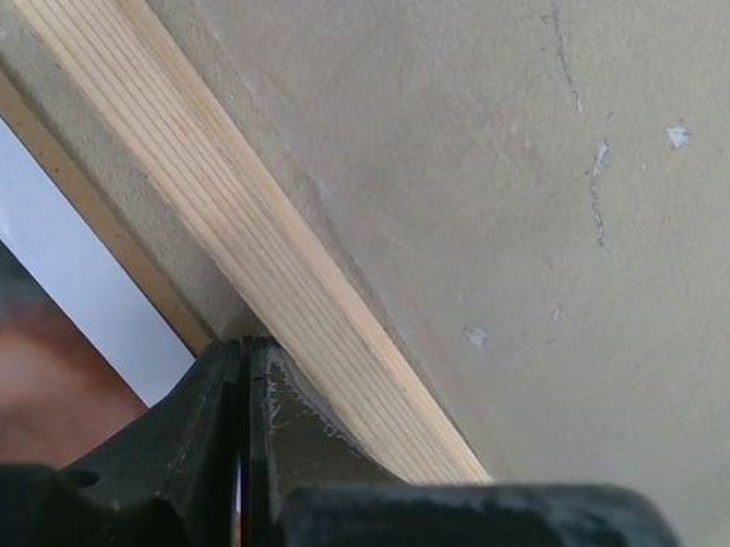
Pixel x=54, y=45 and pixel x=195, y=250: which is further from the camera?

pixel x=195, y=250

Tell me the distance between the camera and pixel x=174, y=272. Answer in cm.

14.1

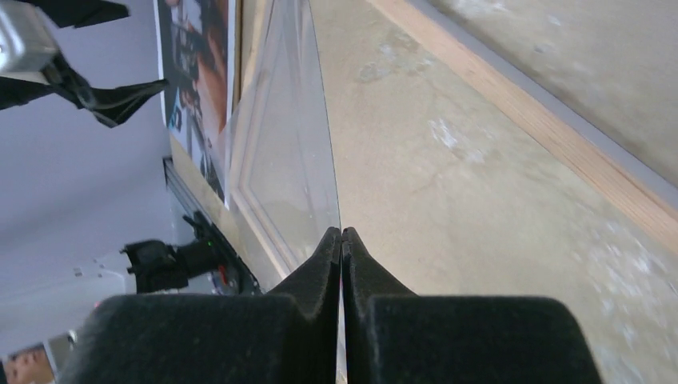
Pixel x=468, y=250 and pixel x=287, y=282: which is further from the camera?

pixel x=468, y=250

Tell me the distance between the camera and pixel x=439, y=161. Answer in cm.

23.3

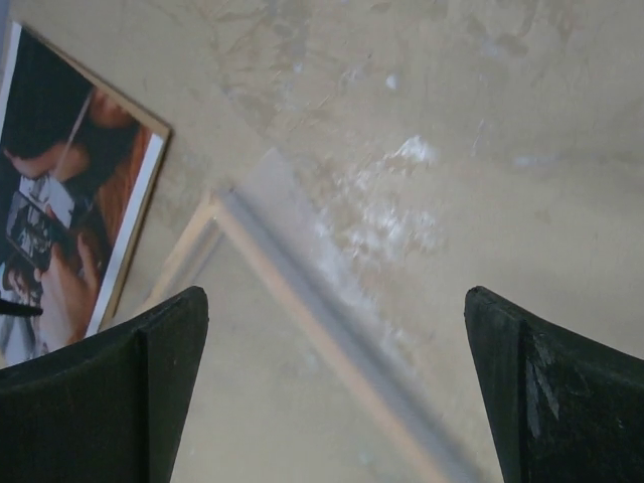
Pixel x=509, y=146 and pixel x=316, y=397: which is further from the camera?

pixel x=316, y=397

Tell me the distance between the camera and pixel x=258, y=63. Answer in cm.

33.8

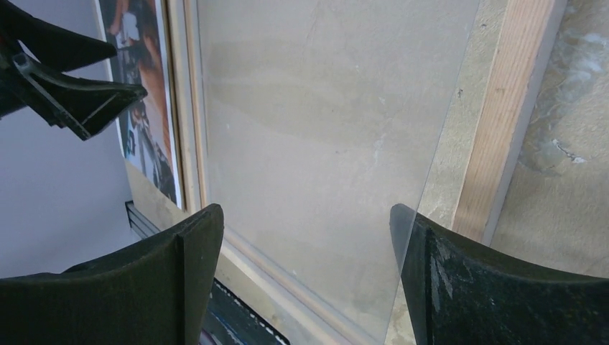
Pixel x=199, y=101 and pixel x=391, y=260: which is further from the camera?

pixel x=199, y=101

Tell me the distance between the camera and pixel x=289, y=84. Answer in cm.

24.7

